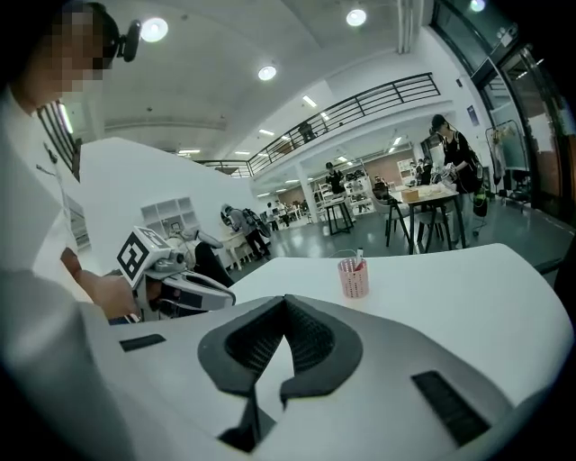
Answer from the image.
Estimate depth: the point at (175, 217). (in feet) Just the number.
7.5
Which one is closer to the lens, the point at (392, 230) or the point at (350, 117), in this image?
point at (392, 230)
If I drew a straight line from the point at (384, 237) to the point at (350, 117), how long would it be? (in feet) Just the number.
13.7
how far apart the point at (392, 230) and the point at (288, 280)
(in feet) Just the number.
8.7
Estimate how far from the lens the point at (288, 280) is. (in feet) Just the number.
2.0
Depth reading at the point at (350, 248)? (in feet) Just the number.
7.5
